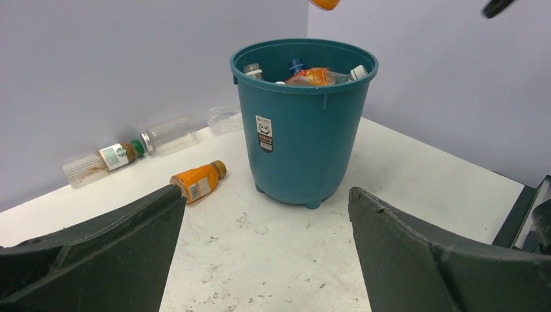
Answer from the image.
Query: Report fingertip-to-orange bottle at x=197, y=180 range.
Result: 0.448 meters
